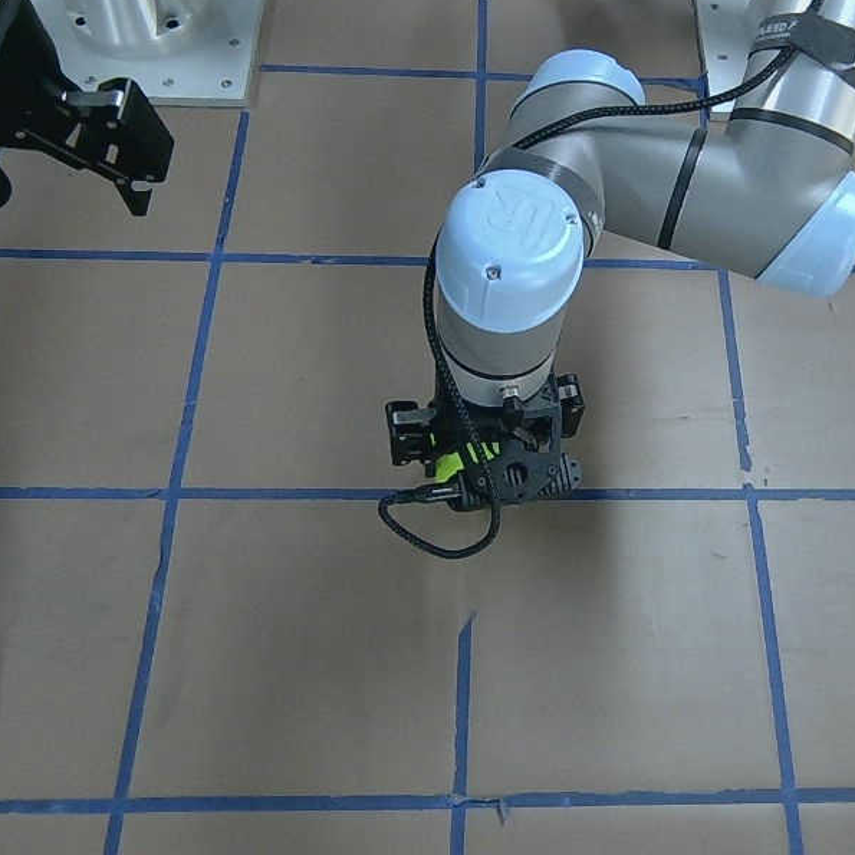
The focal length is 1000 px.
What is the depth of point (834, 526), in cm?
85.6
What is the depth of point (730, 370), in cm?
92.7
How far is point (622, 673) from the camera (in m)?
0.787
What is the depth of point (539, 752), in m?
0.751
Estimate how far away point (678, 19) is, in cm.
114.8
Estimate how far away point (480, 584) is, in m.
0.814
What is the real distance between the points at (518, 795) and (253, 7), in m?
0.857
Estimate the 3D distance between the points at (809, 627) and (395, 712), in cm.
33.5
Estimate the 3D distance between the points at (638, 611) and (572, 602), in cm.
5.4
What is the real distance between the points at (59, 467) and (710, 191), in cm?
60.8
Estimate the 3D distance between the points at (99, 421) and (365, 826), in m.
0.409
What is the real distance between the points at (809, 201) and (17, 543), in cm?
67.6
